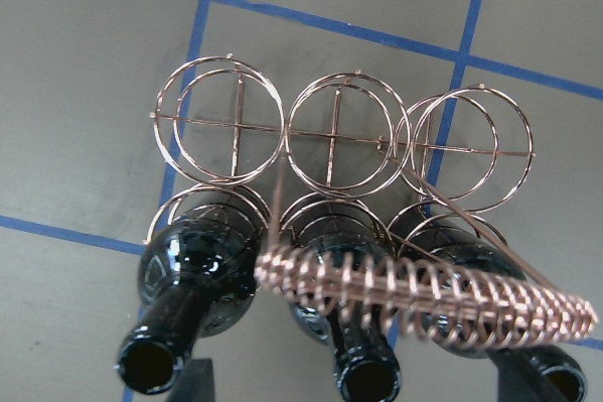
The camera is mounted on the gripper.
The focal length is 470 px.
the basket at column 336, row 135 distance from lens (centimetres): 44.2
Wrist-cam up/down from the tool axis toward the basket at column 336, row 135: up
